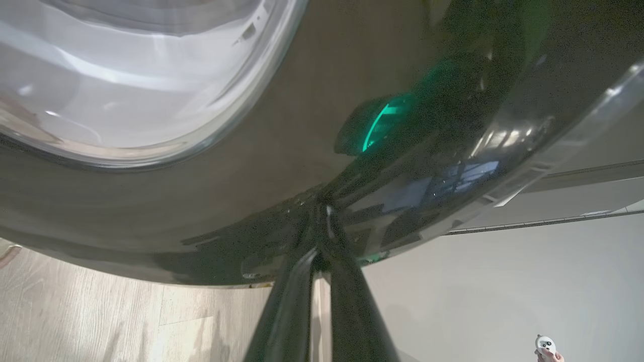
the surface at (591, 185) camera range (millimeters) = 1018
